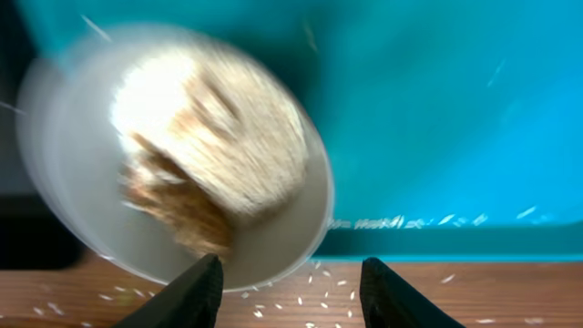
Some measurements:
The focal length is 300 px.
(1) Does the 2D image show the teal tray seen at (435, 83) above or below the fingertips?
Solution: above
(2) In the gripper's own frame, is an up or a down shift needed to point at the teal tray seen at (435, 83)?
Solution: up
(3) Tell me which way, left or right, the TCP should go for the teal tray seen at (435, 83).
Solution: right
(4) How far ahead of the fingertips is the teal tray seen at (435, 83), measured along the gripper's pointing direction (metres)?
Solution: 0.075 metres
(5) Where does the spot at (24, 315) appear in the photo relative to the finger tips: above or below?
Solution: below
